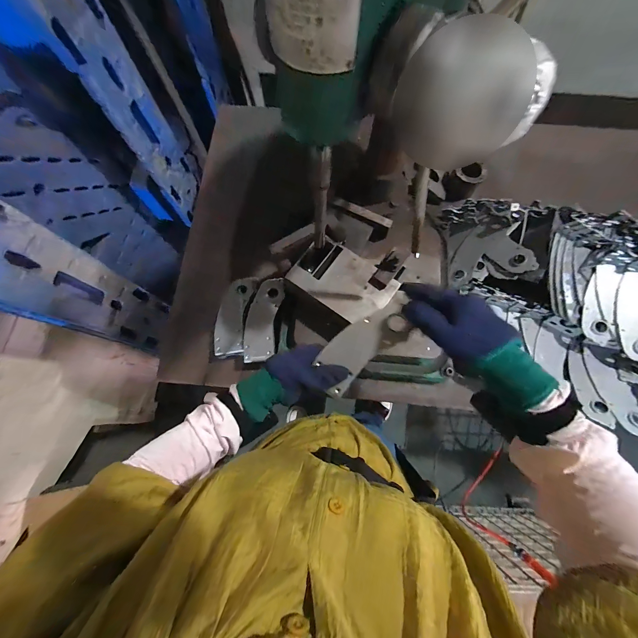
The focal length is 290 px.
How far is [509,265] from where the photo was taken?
0.61 meters

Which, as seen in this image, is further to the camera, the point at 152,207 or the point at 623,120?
the point at 623,120

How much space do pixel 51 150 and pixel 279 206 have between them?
480 millimetres

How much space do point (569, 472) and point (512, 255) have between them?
475mm

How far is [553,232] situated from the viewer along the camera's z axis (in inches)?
22.80

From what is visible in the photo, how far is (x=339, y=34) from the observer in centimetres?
19.7

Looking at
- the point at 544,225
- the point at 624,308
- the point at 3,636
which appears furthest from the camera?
the point at 544,225

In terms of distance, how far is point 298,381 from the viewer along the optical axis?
40.2 cm

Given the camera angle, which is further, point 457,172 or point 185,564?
point 457,172

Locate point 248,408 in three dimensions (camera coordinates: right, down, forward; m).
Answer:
(-0.099, 0.127, 0.409)

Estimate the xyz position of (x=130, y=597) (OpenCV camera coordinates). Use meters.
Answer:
(-0.112, 0.166, 0.172)

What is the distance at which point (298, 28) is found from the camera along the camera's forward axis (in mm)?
193

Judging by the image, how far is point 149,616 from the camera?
16.2 centimetres

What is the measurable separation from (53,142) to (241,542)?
2.689ft

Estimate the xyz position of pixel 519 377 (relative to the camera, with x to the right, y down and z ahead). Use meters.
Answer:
(0.198, 0.058, 0.286)

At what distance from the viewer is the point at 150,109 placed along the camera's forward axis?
0.69 m

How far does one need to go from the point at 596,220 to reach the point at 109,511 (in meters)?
0.90

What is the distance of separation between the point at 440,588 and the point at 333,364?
0.26m

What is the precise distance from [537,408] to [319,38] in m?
0.36

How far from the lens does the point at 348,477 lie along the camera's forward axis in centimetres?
26.9

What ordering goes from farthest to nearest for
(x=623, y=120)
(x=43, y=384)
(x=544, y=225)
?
(x=623, y=120)
(x=43, y=384)
(x=544, y=225)

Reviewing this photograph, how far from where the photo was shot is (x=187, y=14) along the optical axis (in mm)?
801

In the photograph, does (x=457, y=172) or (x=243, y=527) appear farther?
(x=457, y=172)
